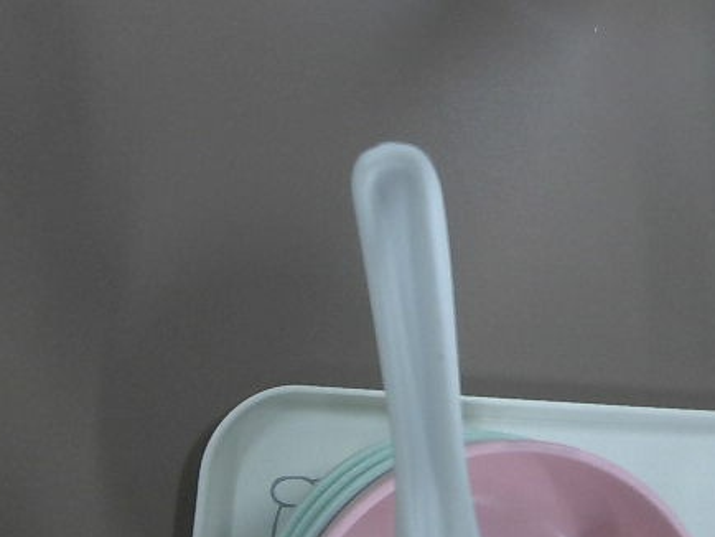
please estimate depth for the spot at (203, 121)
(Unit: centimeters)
31.8
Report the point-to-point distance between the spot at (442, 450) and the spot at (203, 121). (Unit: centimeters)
16.6
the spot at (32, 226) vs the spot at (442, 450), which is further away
spot at (32, 226)
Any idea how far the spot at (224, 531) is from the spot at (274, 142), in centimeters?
15.7
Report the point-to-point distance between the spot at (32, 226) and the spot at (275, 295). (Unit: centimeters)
9.6
